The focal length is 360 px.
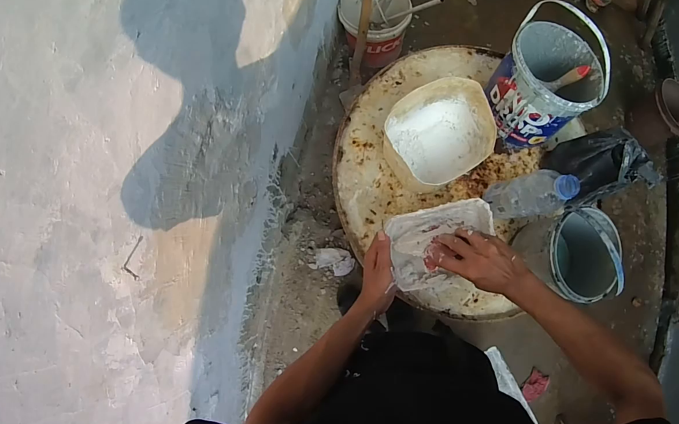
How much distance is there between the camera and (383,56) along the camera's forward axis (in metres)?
1.532

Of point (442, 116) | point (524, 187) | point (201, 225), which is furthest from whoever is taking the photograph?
point (201, 225)

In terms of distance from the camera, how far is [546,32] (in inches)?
19.89

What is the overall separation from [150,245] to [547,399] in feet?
5.915

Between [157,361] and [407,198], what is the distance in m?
0.599

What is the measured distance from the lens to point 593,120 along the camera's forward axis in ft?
5.084

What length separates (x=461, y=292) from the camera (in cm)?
60.3

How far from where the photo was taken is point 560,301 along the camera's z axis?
38.1 centimetres

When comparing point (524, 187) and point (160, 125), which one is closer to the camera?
point (524, 187)

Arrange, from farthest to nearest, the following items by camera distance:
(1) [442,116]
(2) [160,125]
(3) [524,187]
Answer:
(1) [442,116] > (2) [160,125] > (3) [524,187]

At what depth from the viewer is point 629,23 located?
162.8cm

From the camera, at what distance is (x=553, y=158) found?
0.587m

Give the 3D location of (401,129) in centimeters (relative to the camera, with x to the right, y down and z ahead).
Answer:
(11.1, -14.9, 62.4)

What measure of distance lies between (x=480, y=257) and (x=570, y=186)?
0.513ft

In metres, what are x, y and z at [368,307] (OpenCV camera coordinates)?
(0.039, 0.138, 0.502)

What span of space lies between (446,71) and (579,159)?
0.329m

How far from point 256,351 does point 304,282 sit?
36.0cm

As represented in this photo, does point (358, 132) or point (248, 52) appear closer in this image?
point (358, 132)

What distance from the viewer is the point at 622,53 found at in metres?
1.612

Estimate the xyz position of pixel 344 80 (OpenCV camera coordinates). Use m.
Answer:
(0.012, -0.630, 1.626)

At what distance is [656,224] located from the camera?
140.1cm

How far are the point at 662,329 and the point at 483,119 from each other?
1.980 m

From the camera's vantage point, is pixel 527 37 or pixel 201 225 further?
pixel 201 225
